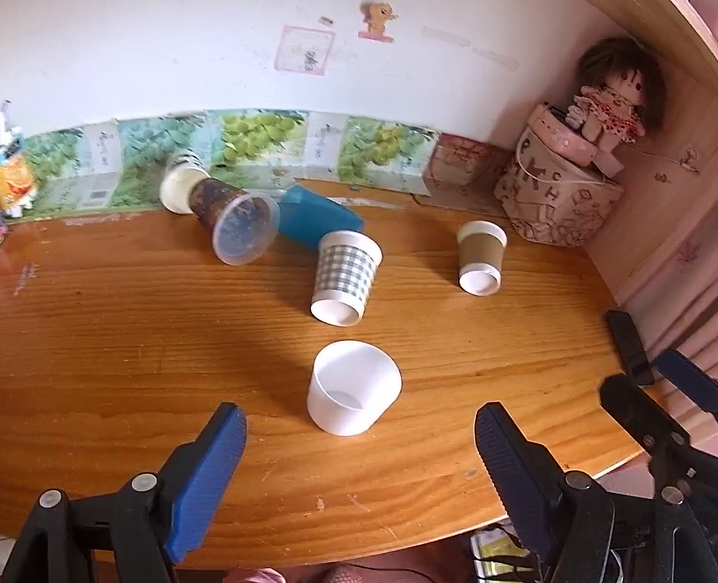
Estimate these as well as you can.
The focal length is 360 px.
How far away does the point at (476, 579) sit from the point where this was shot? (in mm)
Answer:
773 mm
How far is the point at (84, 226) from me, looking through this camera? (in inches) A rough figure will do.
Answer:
16 in
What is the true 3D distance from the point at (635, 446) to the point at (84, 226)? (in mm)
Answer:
859 mm
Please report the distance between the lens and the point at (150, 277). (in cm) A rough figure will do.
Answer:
38 cm
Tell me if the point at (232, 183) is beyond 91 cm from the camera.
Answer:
Nope
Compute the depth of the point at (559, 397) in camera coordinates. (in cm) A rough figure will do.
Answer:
40 cm
